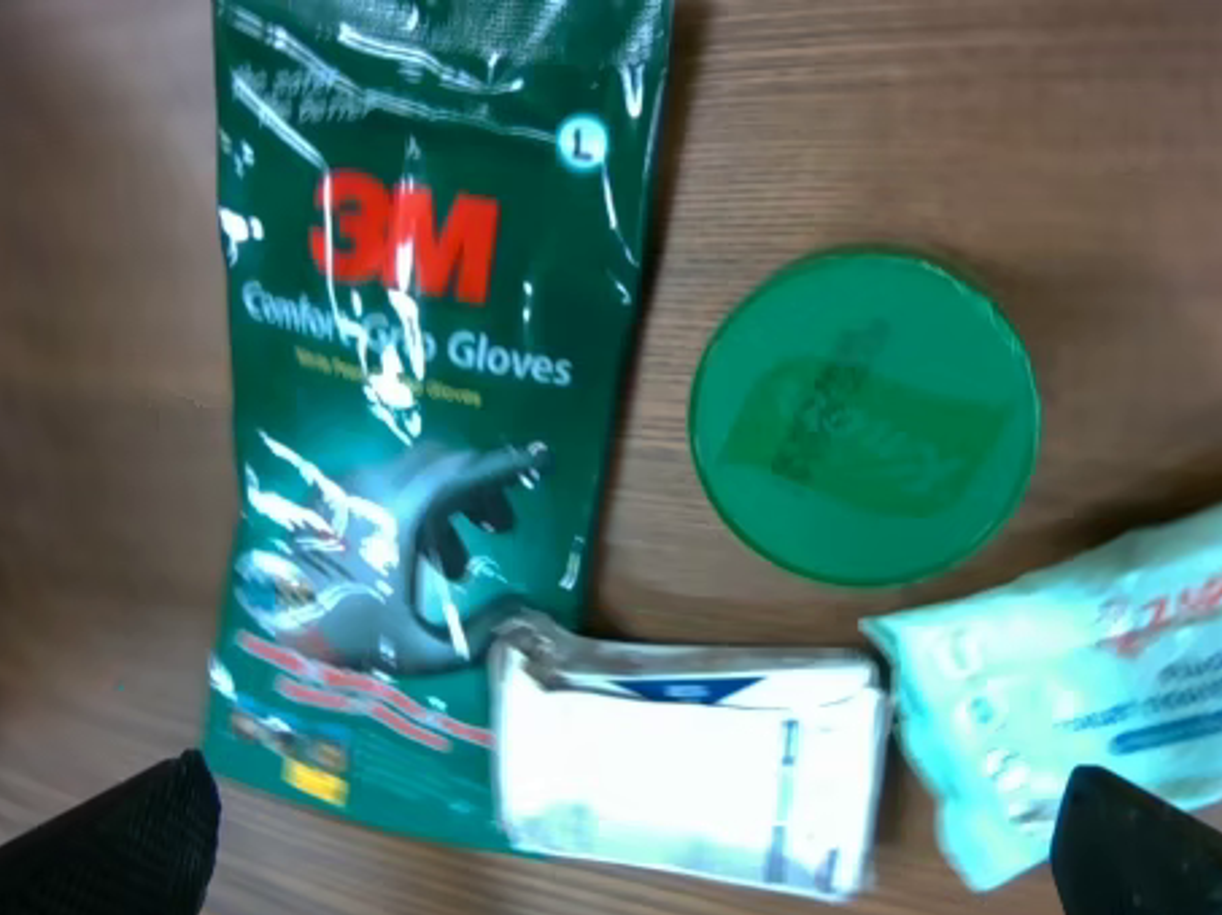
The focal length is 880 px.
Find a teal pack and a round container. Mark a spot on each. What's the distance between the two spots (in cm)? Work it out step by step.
Teal pack: pixel (441, 125), depth ~ 24.6 cm
Round container: pixel (867, 392), depth ~ 16.3 cm
Difference in the image plane ~ 12.9 cm
Depth difference = 24.6 - 16.3 = 8.3 cm
Straight-line distance = sqrt(difference in the image plane**2 + depth difference**2) = sqrt(12.9**2 + 8.3**2) = 15.3 cm
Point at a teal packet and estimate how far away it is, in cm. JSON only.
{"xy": [1190, 659], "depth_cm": 20.9}
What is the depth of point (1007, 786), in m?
0.229
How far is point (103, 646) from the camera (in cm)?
37.6
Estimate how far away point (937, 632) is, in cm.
23.7
